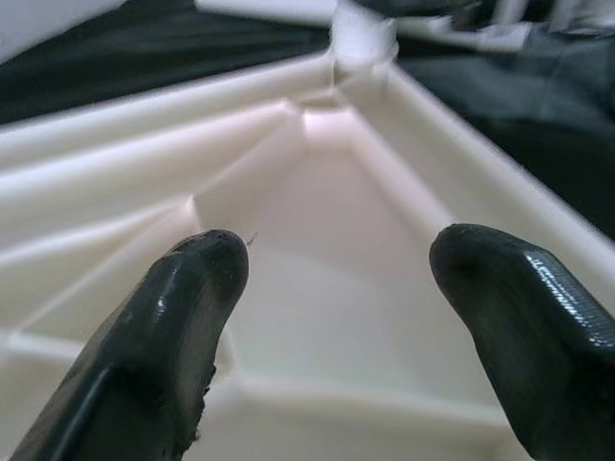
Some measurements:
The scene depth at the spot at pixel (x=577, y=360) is 56 millimeters.
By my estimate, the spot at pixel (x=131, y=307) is 62 millimeters from the camera.
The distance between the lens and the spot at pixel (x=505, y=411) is 72 millimeters.
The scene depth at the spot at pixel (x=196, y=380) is 69 millimeters.
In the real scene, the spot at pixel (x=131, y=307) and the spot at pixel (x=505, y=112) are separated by 308 millimeters, point to point.
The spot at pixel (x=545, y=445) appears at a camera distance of 63 millimeters.
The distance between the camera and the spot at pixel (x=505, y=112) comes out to 294 millimeters.
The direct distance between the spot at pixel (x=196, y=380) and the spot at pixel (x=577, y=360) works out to 61 millimeters.
